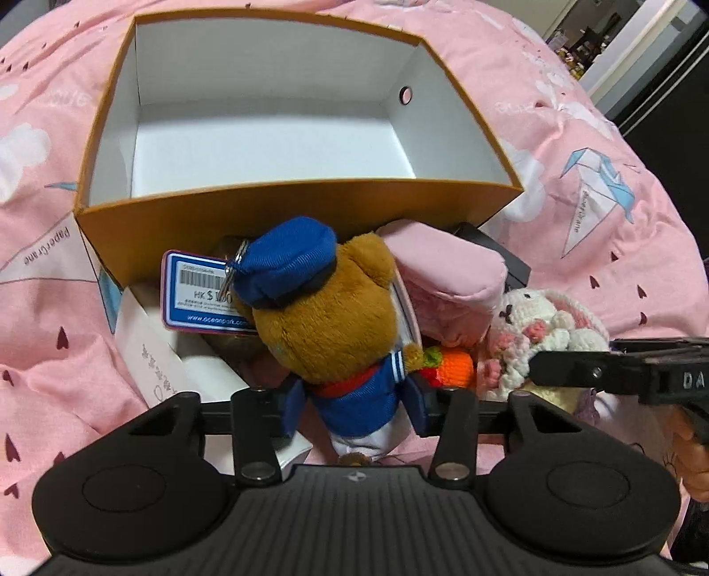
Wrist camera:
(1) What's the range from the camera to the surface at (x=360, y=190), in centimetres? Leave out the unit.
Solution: 17.9
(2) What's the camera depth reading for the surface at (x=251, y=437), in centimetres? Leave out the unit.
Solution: 7.3
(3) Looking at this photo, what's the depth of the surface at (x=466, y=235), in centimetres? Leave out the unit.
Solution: 26.5
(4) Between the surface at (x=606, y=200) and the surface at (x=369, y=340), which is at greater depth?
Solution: surface at (x=606, y=200)
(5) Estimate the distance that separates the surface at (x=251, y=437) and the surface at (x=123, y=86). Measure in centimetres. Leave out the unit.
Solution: 25.7
